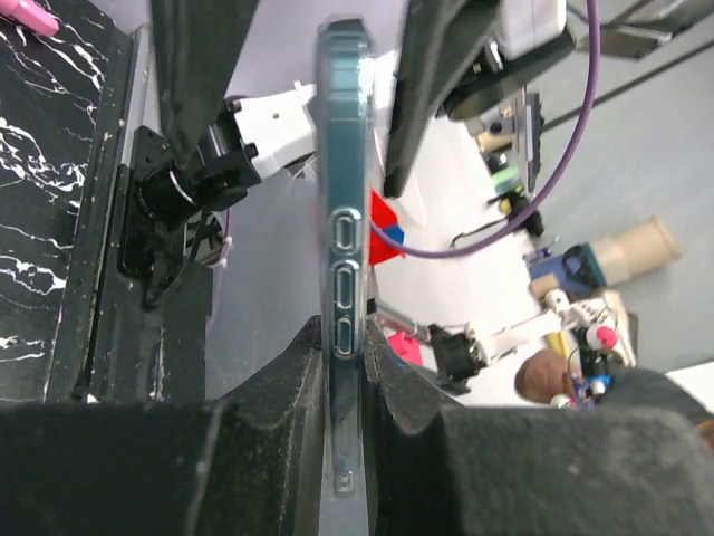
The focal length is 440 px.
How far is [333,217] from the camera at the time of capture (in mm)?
86

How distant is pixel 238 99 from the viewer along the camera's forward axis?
414 millimetres

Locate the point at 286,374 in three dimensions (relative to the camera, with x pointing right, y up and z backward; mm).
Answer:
(-13, -21, -91)

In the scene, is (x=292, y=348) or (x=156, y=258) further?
(x=156, y=258)

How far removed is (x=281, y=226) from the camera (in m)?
0.707

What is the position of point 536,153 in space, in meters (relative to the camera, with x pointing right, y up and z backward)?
(0.285, 0.179, -0.660)

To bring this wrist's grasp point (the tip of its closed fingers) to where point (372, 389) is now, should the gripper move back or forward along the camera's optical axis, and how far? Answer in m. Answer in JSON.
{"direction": "back", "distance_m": 0.062}

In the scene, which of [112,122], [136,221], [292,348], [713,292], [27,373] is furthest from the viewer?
[713,292]

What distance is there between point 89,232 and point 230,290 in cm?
17.8

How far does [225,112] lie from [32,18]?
8.48 inches

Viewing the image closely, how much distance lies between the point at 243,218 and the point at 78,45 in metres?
0.273

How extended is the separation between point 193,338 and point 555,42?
44.7 cm

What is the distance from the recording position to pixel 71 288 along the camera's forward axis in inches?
14.72

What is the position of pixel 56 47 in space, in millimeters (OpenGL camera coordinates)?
(-308, 236, -454)

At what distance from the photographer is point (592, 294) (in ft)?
7.074

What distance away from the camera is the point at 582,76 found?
2641mm

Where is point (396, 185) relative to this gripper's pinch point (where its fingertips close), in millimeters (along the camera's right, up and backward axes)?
(13, 39, 45)

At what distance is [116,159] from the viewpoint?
0.469 meters

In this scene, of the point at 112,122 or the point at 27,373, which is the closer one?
the point at 27,373

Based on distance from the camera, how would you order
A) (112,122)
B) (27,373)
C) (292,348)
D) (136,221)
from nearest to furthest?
1. (292,348)
2. (27,373)
3. (136,221)
4. (112,122)

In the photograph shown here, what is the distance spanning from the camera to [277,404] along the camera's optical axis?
7.4cm

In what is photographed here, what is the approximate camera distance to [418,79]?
9.2 centimetres

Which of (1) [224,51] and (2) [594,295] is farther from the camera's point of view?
(2) [594,295]

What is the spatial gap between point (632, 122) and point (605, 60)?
0.459 m

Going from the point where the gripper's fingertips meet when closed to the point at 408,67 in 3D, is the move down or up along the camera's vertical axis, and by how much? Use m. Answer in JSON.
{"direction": "up", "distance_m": 0.061}

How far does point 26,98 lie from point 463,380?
3.229 feet

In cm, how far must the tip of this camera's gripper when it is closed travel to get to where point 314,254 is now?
61.9
